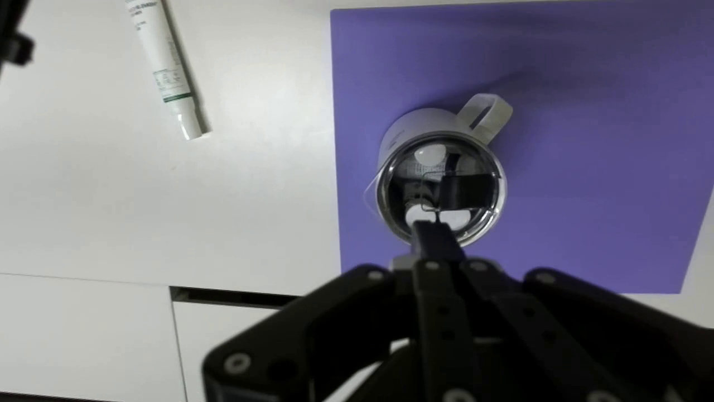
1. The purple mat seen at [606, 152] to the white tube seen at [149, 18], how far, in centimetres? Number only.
39.0
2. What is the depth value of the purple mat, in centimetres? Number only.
35.0
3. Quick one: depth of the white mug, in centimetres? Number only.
32.9
